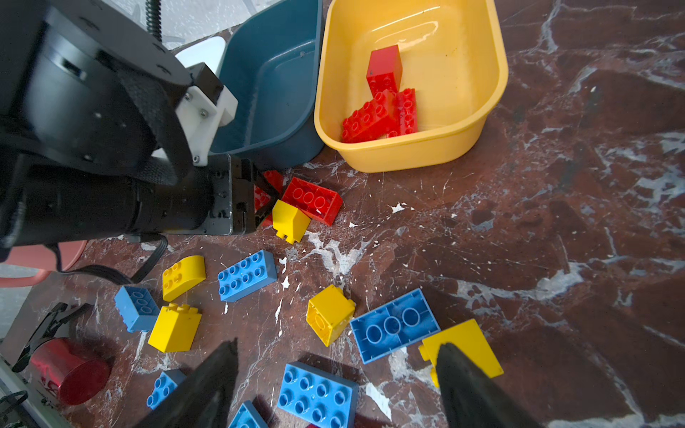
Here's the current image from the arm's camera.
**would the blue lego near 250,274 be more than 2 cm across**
Yes.

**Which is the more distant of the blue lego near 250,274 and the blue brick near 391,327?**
blue lego

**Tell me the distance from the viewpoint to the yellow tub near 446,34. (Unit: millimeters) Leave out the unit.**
294

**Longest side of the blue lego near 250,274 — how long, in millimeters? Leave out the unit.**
68

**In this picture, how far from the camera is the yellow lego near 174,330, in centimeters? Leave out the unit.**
26.7

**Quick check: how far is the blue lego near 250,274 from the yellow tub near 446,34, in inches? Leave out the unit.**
13.8

